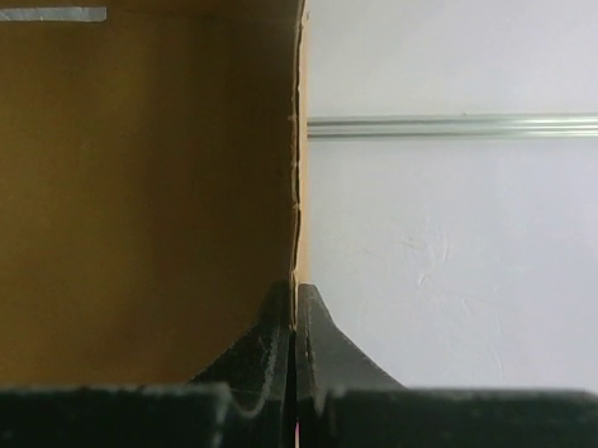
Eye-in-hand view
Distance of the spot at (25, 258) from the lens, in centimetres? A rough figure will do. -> Somewhere near 14 centimetres.
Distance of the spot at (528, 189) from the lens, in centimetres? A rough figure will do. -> Somewhere near 73 centimetres.
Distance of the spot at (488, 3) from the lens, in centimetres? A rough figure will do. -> Somewhere near 62 centimetres.
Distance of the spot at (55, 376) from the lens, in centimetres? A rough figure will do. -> Somewhere near 14 centimetres.
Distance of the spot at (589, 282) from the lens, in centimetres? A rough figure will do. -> Somewhere near 65 centimetres.
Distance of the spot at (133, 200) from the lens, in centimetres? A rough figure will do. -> Somewhere near 14 centimetres.
